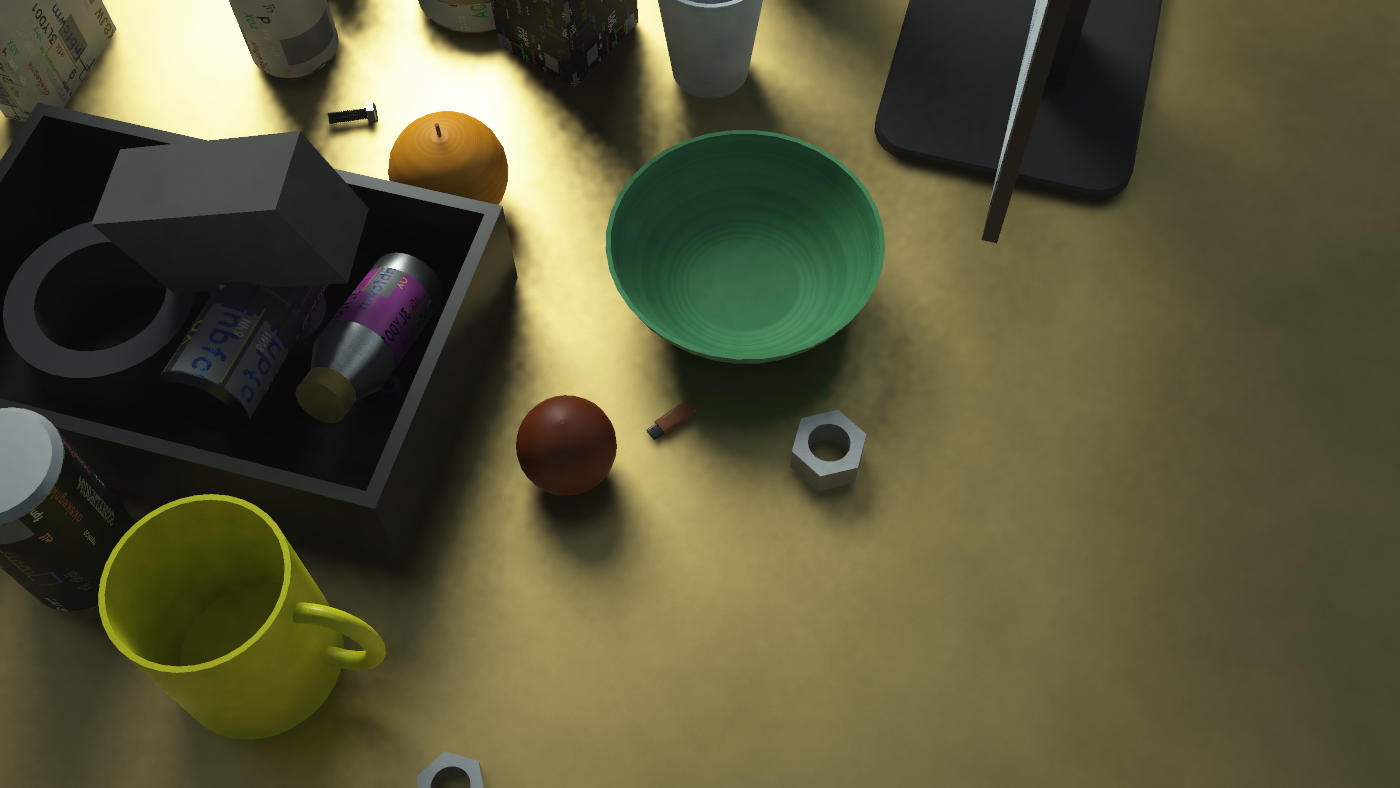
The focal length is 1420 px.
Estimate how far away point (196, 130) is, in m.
0.951
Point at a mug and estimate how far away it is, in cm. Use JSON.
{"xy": [217, 601], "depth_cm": 78.4}
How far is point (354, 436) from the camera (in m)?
0.835
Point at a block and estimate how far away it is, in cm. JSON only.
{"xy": [233, 213], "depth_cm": 73.7}
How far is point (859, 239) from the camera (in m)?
0.865
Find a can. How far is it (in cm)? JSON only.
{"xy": [53, 514], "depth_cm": 70.2}
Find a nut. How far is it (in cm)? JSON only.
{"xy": [836, 433], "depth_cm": 82.5}
